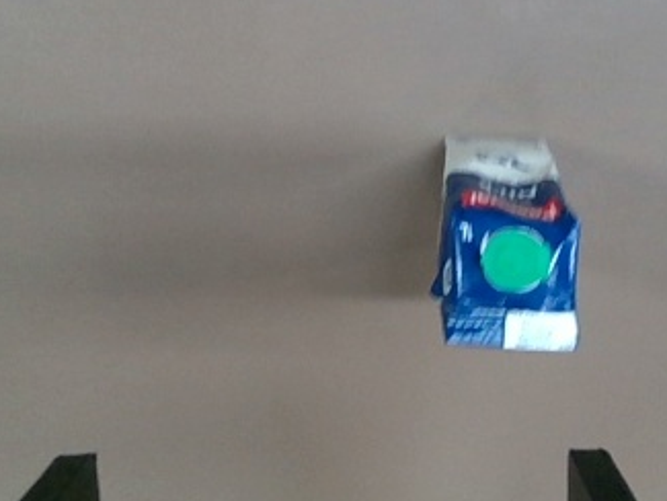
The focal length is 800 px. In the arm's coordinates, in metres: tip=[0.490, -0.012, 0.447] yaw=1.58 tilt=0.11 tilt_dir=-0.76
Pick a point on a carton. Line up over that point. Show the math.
Carton: at (509, 267)
Going straight down, the gripper lands at: (410, 141)
Error right in the image ≈ 0.059 m
Error up in the image ≈ -0.037 m
Image right, in the arm's axes = (cos(yaw), sin(yaw)) = (cos(1.58), sin(1.58)) = (-0.009, 1.000)
Image up, in the arm's axes = (-sin(yaw), cos(yaw)) = (-1.000, -0.009)
Move = error right * image right + error up * image up = 0.059 * (-0.009, 1.000) + (-0.037) * (-1.000, -0.009) = (0.036, 0.059) m
Goal = tip + move = (0.490, -0.012) + (0.036, 0.059) = (0.526, 0.047) m
Distance to move = sqrt(0.036^2 + 0.059^2) = 0.069 m
Already lined up (within 0.02 m)? 0.069 >= 0.02, so no
